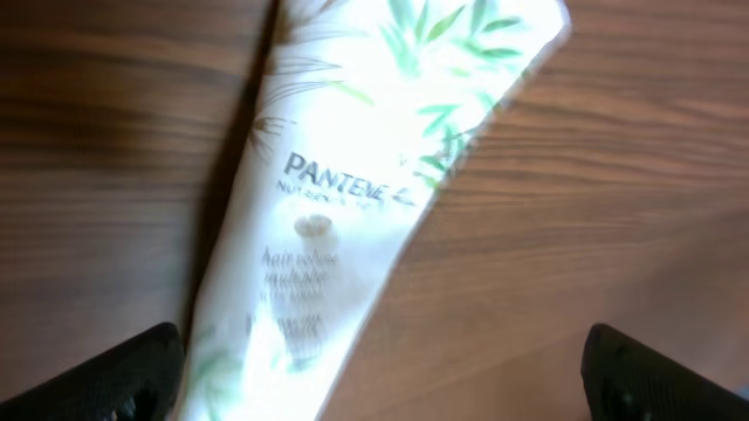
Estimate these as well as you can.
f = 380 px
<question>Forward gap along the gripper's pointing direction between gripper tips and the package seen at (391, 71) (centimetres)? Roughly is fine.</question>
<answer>Around 4 cm.</answer>
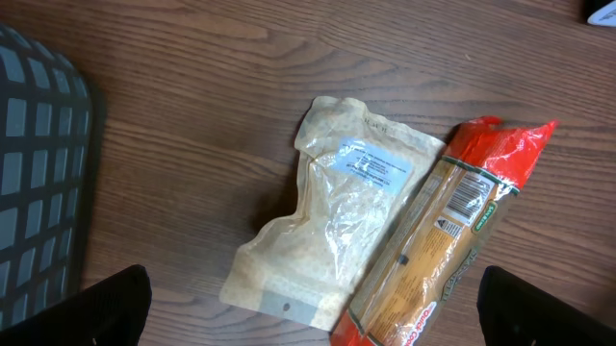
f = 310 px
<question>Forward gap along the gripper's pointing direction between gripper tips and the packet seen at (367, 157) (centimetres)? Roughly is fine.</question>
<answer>Around 19 cm.</answer>
